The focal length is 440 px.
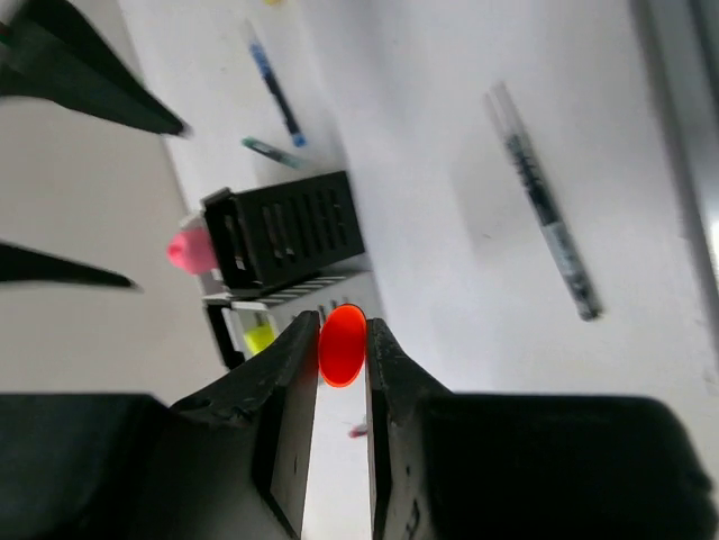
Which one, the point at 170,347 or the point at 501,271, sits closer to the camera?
the point at 501,271

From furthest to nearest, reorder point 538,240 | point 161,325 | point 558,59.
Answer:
point 161,325 > point 538,240 > point 558,59

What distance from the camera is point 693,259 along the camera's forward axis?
0.202 m

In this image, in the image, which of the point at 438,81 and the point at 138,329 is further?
the point at 138,329

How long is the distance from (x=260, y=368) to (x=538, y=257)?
215mm

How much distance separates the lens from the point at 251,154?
51.3 cm

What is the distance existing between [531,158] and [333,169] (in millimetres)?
196

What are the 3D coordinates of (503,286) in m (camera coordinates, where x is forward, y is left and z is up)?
(0.291, -0.095, -0.008)

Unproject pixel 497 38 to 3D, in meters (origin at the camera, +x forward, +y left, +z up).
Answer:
(0.243, -0.076, 0.130)

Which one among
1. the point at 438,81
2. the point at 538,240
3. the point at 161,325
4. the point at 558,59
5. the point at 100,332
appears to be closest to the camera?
the point at 558,59

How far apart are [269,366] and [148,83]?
791 millimetres

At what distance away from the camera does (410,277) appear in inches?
14.20

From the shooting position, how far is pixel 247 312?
15.96 inches

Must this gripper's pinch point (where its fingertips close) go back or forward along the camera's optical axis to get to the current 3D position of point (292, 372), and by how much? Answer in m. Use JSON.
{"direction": "back", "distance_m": 0.057}

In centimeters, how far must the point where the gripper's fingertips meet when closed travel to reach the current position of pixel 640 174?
16.5

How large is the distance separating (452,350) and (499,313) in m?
0.062

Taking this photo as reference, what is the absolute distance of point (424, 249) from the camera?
33.9 cm

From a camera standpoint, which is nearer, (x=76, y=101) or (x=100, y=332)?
(x=76, y=101)

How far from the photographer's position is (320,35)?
0.356 m

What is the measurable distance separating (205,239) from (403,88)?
0.221m

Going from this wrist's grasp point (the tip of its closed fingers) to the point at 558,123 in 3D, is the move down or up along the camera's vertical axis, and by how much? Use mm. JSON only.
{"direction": "up", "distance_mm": 96}

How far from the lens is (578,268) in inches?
9.64

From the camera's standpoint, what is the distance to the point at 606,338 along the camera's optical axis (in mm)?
247

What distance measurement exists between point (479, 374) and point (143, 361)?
56.1 cm

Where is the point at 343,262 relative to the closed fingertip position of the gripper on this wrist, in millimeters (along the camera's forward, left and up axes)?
(259, 9, 27)

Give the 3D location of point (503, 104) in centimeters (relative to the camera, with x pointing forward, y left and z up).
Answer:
(25.2, -8.3, 9.7)

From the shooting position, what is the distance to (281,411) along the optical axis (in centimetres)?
6.9
